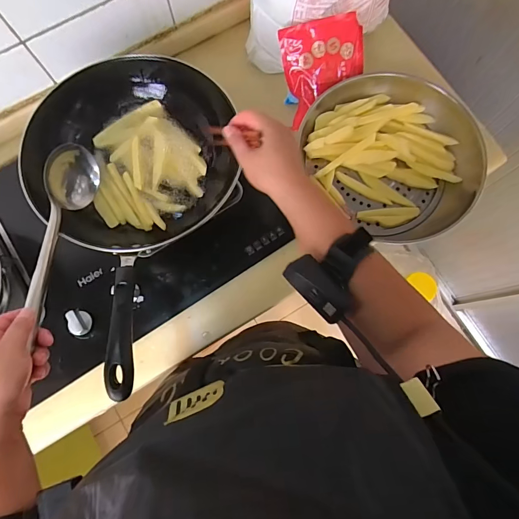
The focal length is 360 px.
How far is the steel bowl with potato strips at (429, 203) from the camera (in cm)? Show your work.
Endpoints: (348, 78), (453, 226)
Actual size ≈ 31.7 cm
Size in pixels = √((453 − 348)² + (226 − 78)²) = 181 px
Depth = focal length × actual size ÷ size in pixels = 360 × 31.7 ÷ 181 = 63.0 cm
